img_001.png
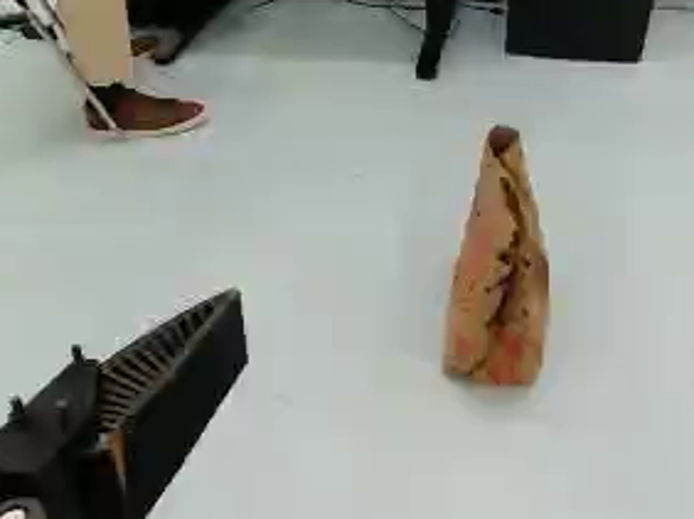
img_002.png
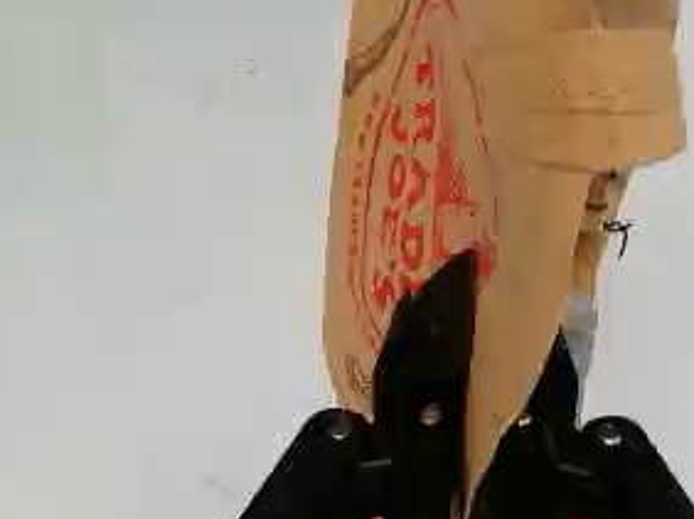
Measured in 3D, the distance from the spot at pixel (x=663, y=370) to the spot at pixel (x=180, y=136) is 3 feet.
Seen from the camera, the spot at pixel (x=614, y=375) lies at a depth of 3 feet.
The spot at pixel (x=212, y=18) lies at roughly 3 feet from the camera.
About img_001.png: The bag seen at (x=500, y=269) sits 3 feet from the camera.
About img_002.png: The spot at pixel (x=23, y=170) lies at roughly 3 feet from the camera.
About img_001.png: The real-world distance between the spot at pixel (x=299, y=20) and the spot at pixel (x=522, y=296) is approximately 5 feet.
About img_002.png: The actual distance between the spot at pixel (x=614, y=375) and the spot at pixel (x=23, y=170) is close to 3 feet.
